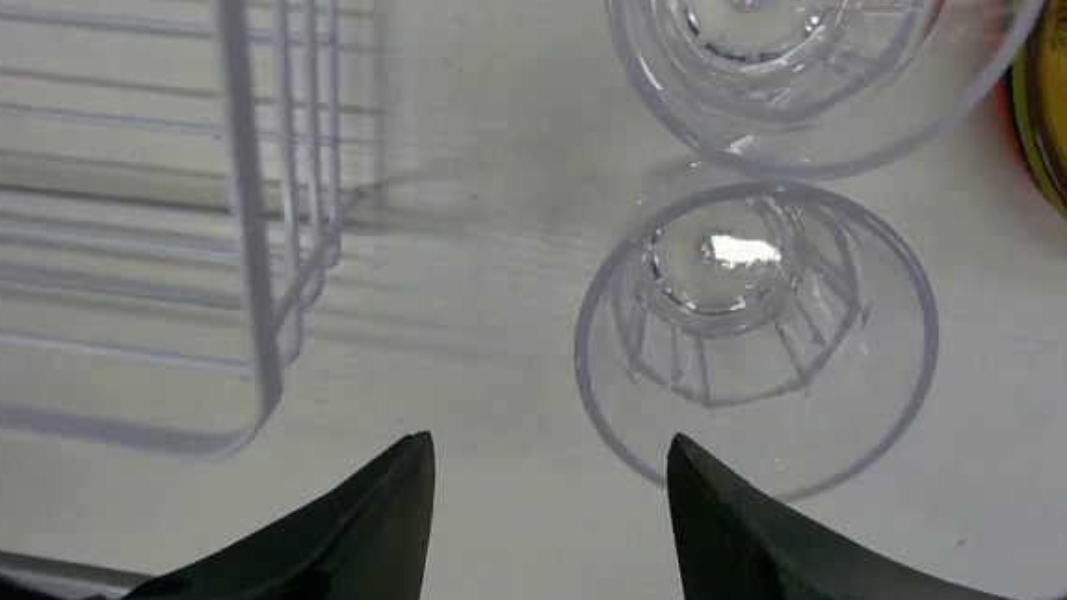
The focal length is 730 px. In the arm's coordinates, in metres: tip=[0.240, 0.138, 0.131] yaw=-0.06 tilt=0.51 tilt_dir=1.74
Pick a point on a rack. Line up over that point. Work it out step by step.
Rack: pixel (147, 199)
Spot straight below the gripper: (590, 262)
Gap right in the picture: about -0.163 m
Gap up in the picture: about 0.019 m
Picture right, in the arm's axes = (cos(yaw), sin(yaw)) = (cos(-0.06), sin(-0.06)) = (0.998, -0.060)
Picture up, in the arm's axes = (-sin(yaw), cos(yaw)) = (0.060, 0.998)
Move = gap right * picture right + gap up * picture up = -0.163 * (0.998, -0.060) + 0.019 * (0.060, 0.998) = (-0.162, 0.029) m
Target = tip + move = (0.240, 0.138) + (-0.162, 0.029) = (0.078, 0.167) m
Distance to move = sqrt((-0.162)^2 + 0.029^2) = 0.165 m
Lined up already (within 0.02 m)? 0.165 >= 0.02, so no
